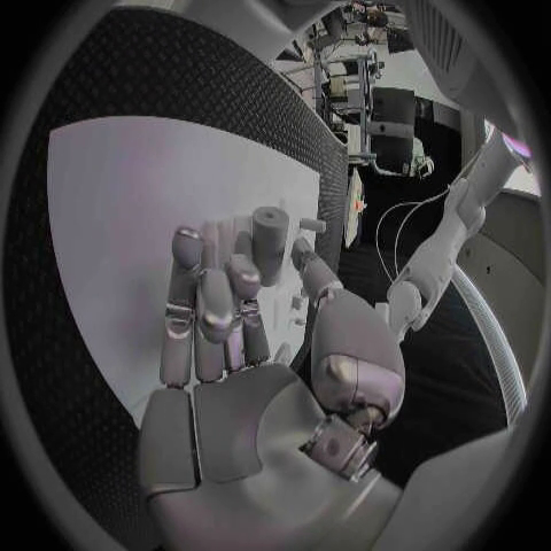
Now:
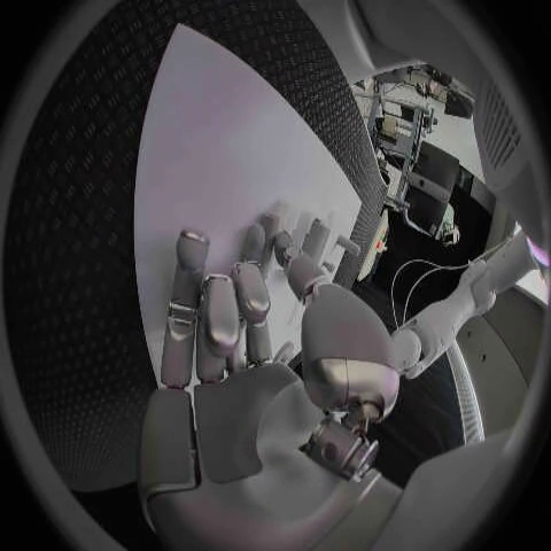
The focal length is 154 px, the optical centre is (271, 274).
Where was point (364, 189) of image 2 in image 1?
[320, 161]
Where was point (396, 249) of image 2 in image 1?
[374, 202]
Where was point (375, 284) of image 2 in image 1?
[365, 242]
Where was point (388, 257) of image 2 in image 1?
[369, 213]
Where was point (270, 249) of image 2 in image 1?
hidden
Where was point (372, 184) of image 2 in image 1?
[329, 151]
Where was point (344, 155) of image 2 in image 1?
[284, 137]
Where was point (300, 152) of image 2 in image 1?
[224, 162]
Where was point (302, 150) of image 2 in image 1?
[226, 159]
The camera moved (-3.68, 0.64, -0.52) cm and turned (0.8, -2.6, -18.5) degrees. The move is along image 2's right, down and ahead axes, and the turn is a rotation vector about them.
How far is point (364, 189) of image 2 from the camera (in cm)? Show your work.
Same point in image 1: (320, 161)
Lens distortion: too large to triangulate
Estimated depth ≈ 30.6 cm
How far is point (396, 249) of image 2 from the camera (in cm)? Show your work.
Same point in image 1: (374, 202)
Lens distortion: too large to triangulate
Estimated depth ≈ 182.5 cm
